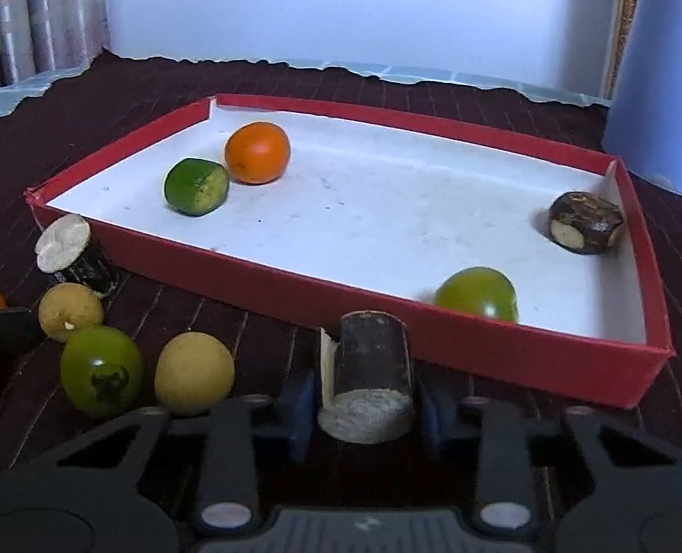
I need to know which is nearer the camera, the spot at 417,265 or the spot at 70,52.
The spot at 417,265
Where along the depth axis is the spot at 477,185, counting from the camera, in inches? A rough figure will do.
12in
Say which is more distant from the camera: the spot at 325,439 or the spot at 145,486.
The spot at 325,439
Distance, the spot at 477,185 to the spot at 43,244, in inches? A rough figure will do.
10in
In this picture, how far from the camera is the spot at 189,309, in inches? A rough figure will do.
8in
